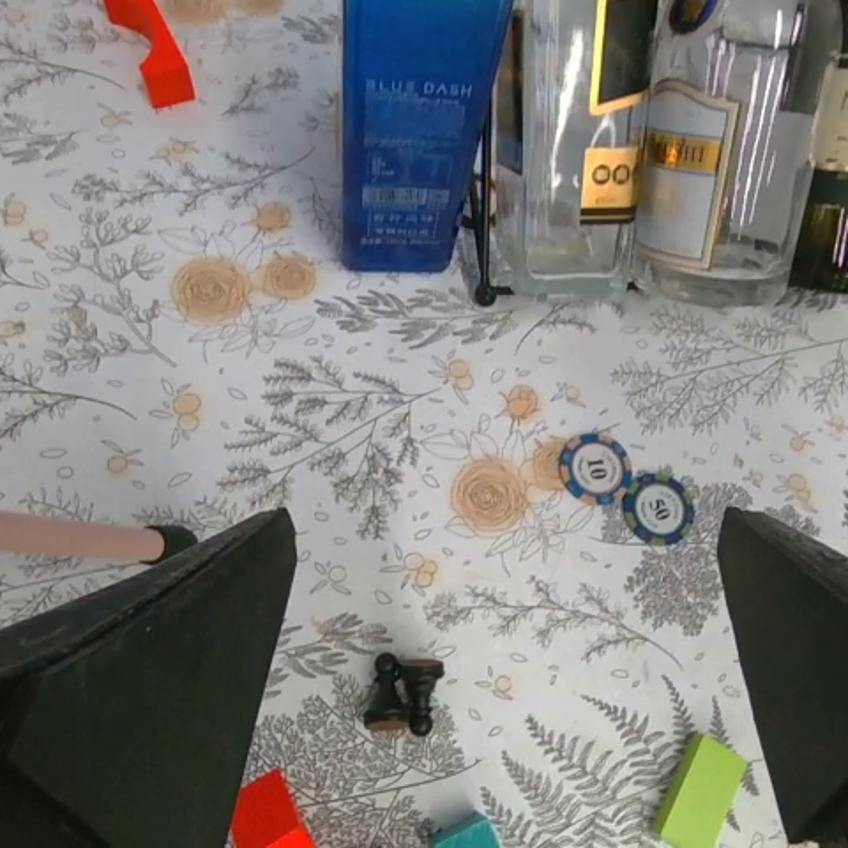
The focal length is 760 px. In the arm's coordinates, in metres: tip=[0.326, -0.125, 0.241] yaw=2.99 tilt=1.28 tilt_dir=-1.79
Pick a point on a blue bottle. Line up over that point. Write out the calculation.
Blue bottle: at (423, 45)
Going straight down, the gripper lands at: (407, 654)
Gap right in the image ≈ -0.019 m (as if seen from straight overhead; perspective puts the point's pixel right of the landing spot)
Gap up in the image ≈ 0.200 m
Image right, in the arm's axes = (cos(yaw), sin(yaw)) = (cos(2.99), sin(2.99)) = (-0.989, 0.151)
Image up, in the arm's axes = (-sin(yaw), cos(yaw)) = (-0.151, -0.989)
Move = gap right * image right + gap up * image up = -0.019 * (-0.989, 0.151) + 0.200 * (-0.151, -0.989) = (-0.011, -0.201) m
Target = tip + move = (0.326, -0.125) + (-0.011, -0.201) = (0.315, -0.326) m
Length of the move = sqrt((-0.011)^2 + (-0.201)^2) = 0.201 m
Lined up before the move (within 0.02 m)? 0.201 >= 0.02, so no
